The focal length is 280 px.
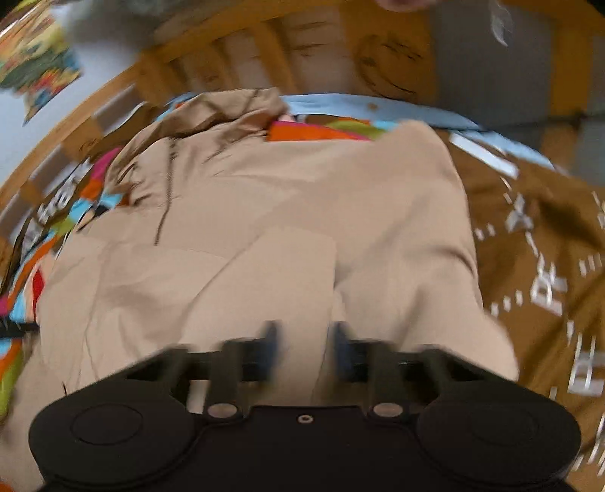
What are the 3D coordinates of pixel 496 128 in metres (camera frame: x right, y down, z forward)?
(0.229, -0.159, 0.254)

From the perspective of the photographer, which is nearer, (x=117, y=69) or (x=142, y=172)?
(x=142, y=172)

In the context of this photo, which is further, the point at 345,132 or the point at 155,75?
the point at 155,75

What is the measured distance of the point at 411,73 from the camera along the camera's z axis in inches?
11.08

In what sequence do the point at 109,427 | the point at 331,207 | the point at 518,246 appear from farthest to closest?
the point at 331,207
the point at 518,246
the point at 109,427

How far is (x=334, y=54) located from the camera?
0.349 meters

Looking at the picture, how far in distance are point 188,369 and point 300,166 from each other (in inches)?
8.90

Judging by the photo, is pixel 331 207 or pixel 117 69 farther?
pixel 117 69

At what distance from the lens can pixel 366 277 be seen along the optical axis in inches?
6.07

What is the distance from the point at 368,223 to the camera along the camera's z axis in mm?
186

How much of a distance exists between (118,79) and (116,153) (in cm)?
34.8

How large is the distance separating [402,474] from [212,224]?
0.258 metres

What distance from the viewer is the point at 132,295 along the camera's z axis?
244 millimetres

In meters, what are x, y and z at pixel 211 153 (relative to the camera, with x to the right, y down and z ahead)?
(-0.126, -0.146, 0.347)

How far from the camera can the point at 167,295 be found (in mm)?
227

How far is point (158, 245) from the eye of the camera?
10.92 inches

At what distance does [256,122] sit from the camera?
1.103ft

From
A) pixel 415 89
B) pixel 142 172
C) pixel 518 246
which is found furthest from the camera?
pixel 142 172

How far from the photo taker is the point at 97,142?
23.53 inches

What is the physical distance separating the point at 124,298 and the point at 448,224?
0.293m

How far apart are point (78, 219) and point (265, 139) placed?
0.485 meters

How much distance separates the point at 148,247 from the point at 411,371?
0.296 m

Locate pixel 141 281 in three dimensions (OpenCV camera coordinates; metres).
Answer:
(-0.166, 0.020, 0.252)
